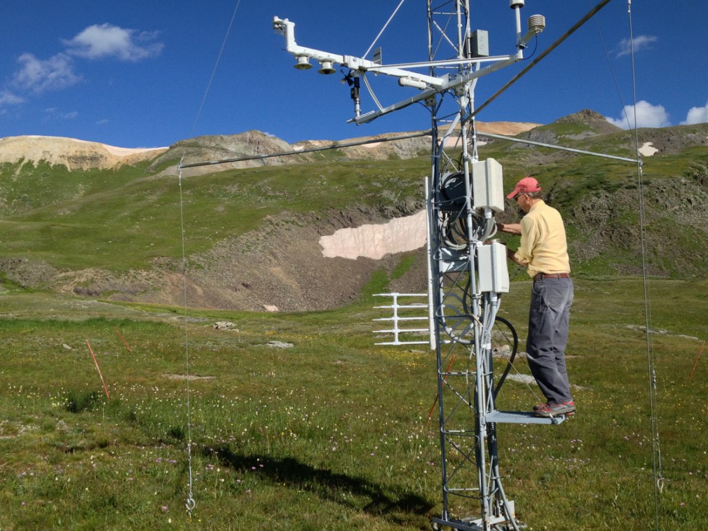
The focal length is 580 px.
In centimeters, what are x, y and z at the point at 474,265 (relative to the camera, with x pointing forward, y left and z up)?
(909, -190, -1)

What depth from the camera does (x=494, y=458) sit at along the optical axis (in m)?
9.24

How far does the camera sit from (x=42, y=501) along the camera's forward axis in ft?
32.3

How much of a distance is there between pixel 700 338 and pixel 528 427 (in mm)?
31212

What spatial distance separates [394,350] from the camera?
3397 cm

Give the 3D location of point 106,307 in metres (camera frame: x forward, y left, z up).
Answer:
(46.58, 19.89, -3.41)

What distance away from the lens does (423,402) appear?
19647mm

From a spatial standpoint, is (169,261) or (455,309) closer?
(455,309)

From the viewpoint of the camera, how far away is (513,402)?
2002 cm

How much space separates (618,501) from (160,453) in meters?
9.28

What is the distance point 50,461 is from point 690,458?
14.6m

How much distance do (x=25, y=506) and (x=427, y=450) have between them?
327 inches

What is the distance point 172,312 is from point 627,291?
47776 mm

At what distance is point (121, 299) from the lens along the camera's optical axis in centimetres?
6705

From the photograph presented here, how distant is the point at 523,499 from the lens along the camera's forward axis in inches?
418

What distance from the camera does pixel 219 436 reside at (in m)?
14.4

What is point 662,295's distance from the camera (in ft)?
201

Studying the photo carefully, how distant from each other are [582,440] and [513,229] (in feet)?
30.2

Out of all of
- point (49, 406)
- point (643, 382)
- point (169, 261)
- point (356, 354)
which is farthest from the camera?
point (169, 261)

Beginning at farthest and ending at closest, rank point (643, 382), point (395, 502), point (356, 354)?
point (356, 354) > point (643, 382) > point (395, 502)

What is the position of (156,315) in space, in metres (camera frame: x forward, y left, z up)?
(43.97, 14.96, -3.81)

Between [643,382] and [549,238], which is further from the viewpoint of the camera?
[643,382]

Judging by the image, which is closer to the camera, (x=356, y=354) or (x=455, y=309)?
(x=455, y=309)
